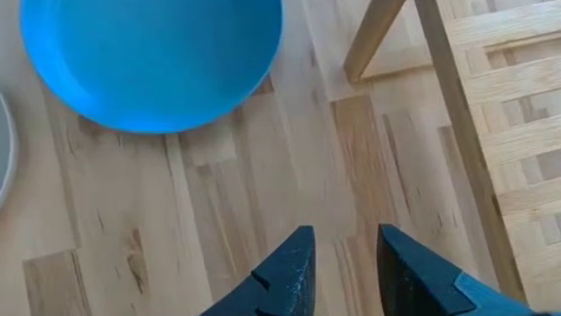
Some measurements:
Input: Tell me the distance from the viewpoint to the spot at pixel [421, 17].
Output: 188 mm
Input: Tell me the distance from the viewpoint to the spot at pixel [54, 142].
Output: 323 mm
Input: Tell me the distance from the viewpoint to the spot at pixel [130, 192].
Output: 318 mm
